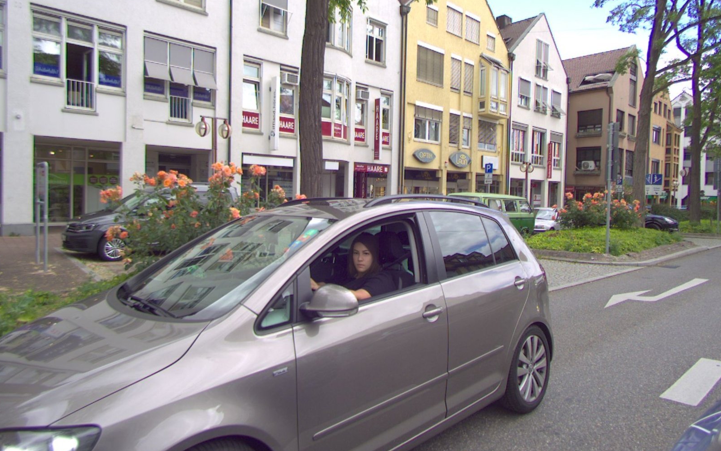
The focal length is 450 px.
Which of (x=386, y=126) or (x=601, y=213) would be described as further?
(x=386, y=126)

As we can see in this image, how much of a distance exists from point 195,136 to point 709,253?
18.3 meters

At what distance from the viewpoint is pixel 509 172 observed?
3259 cm

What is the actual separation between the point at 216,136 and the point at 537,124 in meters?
27.0

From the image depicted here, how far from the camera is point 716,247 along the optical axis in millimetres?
16946

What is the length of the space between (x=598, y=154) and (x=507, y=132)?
14.1 metres

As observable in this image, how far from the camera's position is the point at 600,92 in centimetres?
4019

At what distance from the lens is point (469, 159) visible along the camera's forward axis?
29.1 metres

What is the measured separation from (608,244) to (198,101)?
48.5 feet

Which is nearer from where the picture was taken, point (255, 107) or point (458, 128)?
point (255, 107)

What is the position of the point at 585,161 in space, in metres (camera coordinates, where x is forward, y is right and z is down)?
(41.32, 20.50, -5.66)

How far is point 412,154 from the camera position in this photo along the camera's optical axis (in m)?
25.5

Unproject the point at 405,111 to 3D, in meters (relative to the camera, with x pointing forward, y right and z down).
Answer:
(24.61, 2.48, -6.08)

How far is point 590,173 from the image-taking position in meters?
41.2

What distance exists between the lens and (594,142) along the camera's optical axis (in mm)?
40851

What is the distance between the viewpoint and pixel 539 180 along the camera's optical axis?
124 ft

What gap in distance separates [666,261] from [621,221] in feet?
14.3

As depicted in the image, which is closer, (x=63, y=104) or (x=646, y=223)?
(x=63, y=104)

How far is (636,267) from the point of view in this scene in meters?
11.3

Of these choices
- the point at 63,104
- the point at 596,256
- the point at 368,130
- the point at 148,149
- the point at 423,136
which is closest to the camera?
the point at 596,256

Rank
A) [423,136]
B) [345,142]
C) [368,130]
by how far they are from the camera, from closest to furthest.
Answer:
[345,142]
[368,130]
[423,136]

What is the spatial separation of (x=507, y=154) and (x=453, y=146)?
249 inches

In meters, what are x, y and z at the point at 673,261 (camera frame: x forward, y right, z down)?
(12.91, 8.77, 0.95)
